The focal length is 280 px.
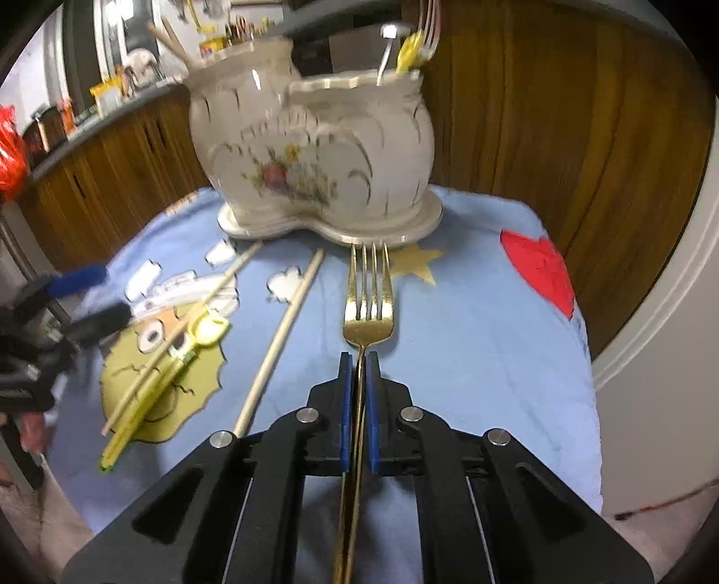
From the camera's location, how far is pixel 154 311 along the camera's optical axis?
7.01 inches

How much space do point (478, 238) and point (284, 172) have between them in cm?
14.6

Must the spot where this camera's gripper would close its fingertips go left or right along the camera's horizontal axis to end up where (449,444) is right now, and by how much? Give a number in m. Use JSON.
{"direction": "right", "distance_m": 0.024}

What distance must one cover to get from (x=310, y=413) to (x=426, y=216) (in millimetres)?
148

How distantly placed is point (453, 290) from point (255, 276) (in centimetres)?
13.7

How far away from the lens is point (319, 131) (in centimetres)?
12.7

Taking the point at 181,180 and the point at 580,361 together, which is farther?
the point at 181,180

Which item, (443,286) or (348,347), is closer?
(348,347)

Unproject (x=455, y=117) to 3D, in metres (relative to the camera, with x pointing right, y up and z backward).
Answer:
(0.142, 0.253, -0.318)

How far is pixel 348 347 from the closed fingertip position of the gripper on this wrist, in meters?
0.018

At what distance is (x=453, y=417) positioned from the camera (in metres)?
0.112

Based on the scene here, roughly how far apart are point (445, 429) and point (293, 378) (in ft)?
0.283

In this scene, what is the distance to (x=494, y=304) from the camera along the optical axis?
152 mm

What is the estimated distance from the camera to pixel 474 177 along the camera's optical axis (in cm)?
35.8

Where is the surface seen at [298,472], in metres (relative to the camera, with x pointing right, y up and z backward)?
(-0.015, -0.046, -0.059)

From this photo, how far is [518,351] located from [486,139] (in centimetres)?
31.0

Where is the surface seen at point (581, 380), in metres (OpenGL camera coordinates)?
(0.125, -0.048, -0.110)

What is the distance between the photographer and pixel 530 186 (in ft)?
0.944

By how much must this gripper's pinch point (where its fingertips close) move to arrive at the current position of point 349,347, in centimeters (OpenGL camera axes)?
(-0.5, 0.9, -1.5)

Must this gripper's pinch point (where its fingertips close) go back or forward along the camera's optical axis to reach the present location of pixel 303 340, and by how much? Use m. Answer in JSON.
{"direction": "forward", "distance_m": 0.021}

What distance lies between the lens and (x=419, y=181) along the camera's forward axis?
154mm

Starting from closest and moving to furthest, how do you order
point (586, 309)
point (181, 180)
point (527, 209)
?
point (527, 209), point (586, 309), point (181, 180)

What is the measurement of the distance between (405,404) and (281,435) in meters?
0.042

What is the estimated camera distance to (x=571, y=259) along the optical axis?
28.2 centimetres

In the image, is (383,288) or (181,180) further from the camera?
(181,180)

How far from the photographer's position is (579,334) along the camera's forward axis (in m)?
0.132

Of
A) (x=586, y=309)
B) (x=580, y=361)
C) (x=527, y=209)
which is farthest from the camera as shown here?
(x=586, y=309)
